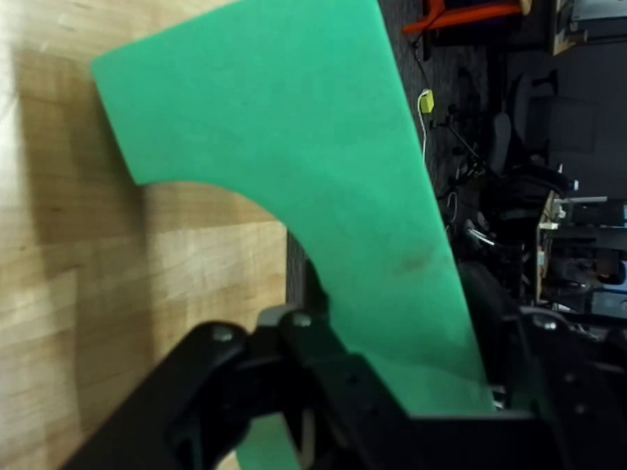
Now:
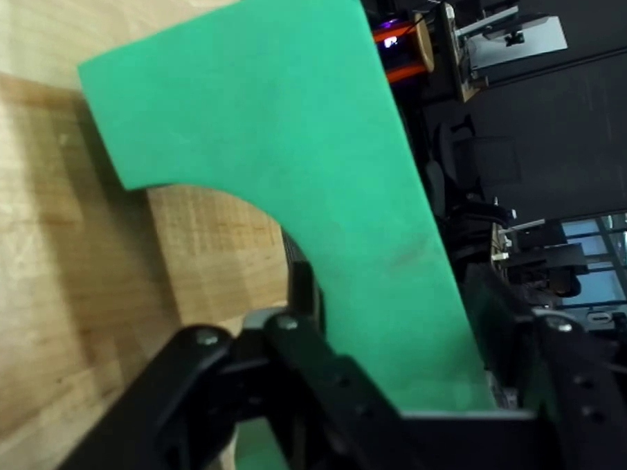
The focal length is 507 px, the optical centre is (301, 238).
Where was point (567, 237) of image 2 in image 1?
[626, 220]
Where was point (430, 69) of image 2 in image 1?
[525, 11]
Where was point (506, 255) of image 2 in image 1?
[555, 225]
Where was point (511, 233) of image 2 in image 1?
[567, 204]
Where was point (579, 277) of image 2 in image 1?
[626, 263]
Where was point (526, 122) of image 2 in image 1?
[617, 89]
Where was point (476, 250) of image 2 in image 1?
[526, 215]
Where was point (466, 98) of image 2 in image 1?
[556, 51]
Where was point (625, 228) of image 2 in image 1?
out of view
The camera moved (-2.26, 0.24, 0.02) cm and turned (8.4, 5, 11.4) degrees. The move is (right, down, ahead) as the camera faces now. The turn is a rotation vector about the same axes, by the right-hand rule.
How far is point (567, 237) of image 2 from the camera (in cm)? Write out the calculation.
Match in image 1: (626, 220)
Lens distortion: small
Corrected for the turn = (626, 220) rotated by (-8.4, -5, -11.4) degrees = (564, 237)
Disparity in x = 564 - 567 = -3 px, too small to triangulate
Estimated depth ≈ 467.4 cm
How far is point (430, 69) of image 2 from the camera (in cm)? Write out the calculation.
Match in image 1: (525, 11)
Lens distortion: small
Corrected for the turn = (525, 11) rotated by (-8.4, -5, -11.4) degrees = (426, 69)
Disparity in x = 426 - 430 = -4 px, too small to triangulate
Estimated depth ≈ 326.3 cm
